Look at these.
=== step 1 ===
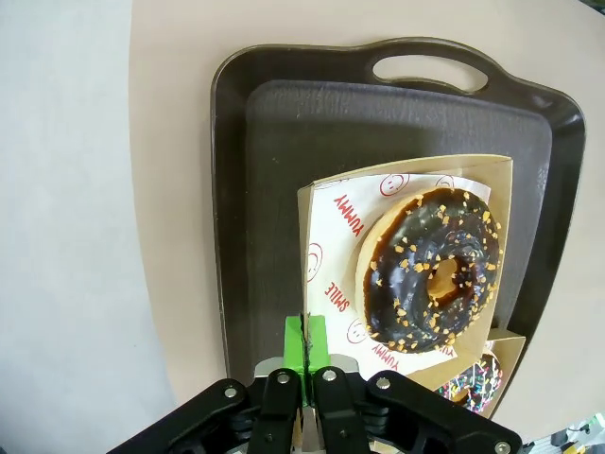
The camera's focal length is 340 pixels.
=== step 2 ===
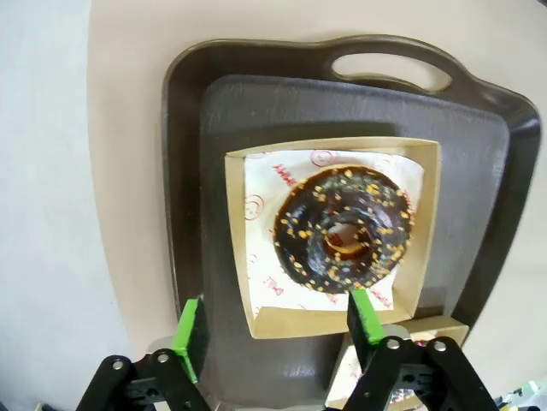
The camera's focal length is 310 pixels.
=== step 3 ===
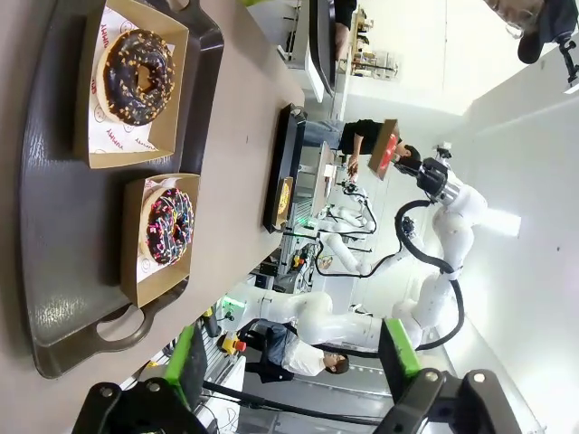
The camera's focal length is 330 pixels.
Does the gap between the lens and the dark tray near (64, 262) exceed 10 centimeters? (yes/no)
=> yes
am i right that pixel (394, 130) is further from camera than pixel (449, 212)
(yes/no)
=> no
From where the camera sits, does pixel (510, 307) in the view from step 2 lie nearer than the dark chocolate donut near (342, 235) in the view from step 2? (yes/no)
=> no
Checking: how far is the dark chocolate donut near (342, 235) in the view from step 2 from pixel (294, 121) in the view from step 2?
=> 8.2 centimeters
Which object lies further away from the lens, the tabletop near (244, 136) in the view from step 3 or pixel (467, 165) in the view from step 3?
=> pixel (467, 165) in the view from step 3
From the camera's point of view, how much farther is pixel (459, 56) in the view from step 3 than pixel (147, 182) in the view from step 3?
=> 380.8 centimeters
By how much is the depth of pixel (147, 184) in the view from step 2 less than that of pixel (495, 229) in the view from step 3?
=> 254.3 centimeters
